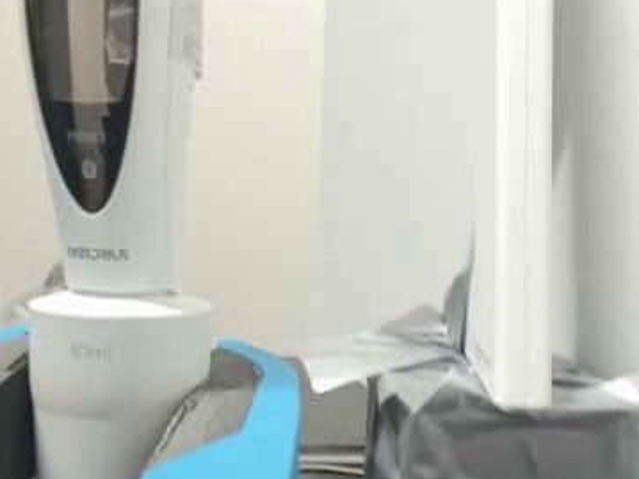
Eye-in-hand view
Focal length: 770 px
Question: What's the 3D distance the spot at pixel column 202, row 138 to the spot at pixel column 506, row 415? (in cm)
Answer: 90.9

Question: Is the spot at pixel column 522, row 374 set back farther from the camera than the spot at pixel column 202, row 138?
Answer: no

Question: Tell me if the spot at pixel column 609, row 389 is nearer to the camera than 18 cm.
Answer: no

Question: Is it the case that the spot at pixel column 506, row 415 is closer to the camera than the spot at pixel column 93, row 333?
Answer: no

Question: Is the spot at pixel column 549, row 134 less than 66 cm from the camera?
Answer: yes

